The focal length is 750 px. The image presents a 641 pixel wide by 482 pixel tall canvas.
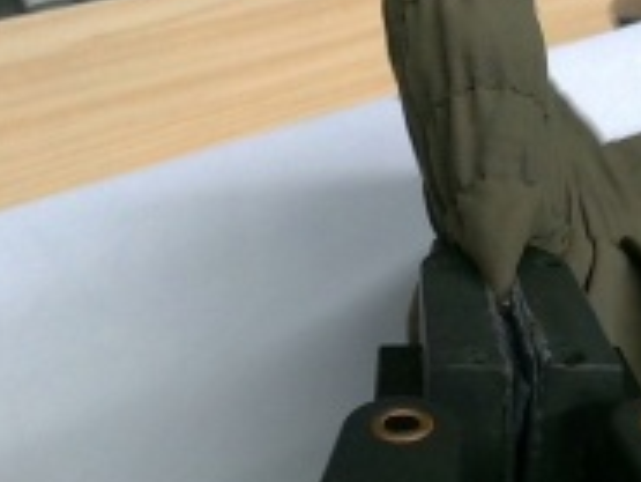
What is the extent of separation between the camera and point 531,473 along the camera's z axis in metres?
0.081

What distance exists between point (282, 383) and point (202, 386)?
0.062 feet

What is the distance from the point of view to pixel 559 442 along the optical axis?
0.262ft

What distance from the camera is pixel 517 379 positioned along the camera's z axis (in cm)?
8.5

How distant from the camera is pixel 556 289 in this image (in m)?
0.099

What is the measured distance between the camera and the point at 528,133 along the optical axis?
11.8cm

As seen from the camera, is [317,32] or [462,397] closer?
[462,397]

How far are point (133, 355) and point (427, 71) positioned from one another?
0.351 ft

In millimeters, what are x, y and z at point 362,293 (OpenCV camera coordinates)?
(12, 14, 204)

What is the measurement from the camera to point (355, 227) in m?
0.216

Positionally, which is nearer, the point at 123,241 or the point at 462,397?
the point at 462,397

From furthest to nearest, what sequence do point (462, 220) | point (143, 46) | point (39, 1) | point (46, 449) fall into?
1. point (39, 1)
2. point (143, 46)
3. point (46, 449)
4. point (462, 220)

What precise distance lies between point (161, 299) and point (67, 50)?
12.2cm

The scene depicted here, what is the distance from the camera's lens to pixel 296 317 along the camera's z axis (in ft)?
0.653

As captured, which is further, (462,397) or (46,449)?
(46,449)

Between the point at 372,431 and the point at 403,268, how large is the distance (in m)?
0.140

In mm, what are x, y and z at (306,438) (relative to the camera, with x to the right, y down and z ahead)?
(-3, 47, 181)

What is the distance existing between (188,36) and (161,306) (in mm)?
127

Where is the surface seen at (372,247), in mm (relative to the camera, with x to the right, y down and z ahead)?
(15, 2, 213)

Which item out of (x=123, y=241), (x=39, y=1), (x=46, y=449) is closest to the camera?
(x=46, y=449)

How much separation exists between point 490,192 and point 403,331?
9.3 centimetres

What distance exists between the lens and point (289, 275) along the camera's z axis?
20.6 cm

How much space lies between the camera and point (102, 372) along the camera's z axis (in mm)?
187
